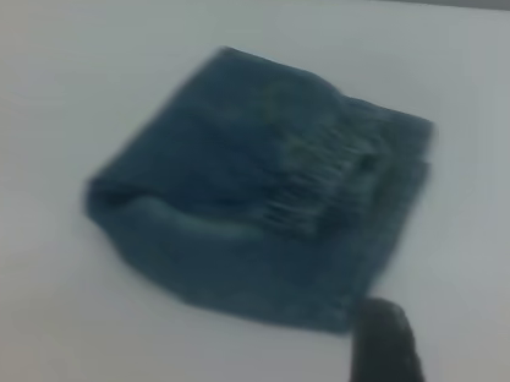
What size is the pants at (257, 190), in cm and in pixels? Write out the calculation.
Real span ≈ 24.9 cm
Endpoints: (133, 140), (394, 247)
Span in pixels = √((394 − 133)² + (247 − 140)²) = 282 px
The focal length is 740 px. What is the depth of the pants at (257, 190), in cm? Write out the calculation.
Distance = focal length × real span ÷ span in pixels = 740 × 24.9 ÷ 282 = 65.3 cm
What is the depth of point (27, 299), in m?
0.62
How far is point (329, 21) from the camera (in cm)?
83.4
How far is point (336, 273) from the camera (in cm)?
58.5
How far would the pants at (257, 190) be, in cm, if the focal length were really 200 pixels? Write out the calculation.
Distance = focal length × real span ÷ span in pixels = 200 × 24.9 ÷ 282 = 17.7 cm
